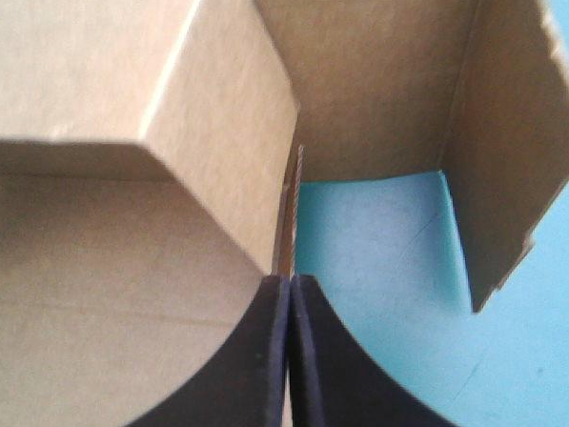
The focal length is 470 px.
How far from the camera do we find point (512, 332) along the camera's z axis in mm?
301

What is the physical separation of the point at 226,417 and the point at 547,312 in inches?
11.56

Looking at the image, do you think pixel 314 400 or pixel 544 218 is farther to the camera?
pixel 544 218

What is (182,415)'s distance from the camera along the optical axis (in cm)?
6.5

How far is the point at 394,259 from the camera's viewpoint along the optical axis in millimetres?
323

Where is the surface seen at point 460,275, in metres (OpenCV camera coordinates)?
(0.115, 0.041, 0.313)

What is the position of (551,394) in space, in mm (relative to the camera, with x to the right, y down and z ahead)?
(160, 108, 291)

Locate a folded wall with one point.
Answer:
(95,74)

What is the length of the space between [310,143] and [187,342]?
153mm

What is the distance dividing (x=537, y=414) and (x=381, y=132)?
192 mm

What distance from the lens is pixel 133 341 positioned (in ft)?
1.06

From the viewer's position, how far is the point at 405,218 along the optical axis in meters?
0.33

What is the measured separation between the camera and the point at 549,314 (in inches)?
11.81

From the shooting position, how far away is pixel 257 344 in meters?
0.09

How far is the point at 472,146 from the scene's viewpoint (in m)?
0.25

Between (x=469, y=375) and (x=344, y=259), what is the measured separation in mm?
103

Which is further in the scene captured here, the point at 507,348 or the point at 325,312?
the point at 507,348
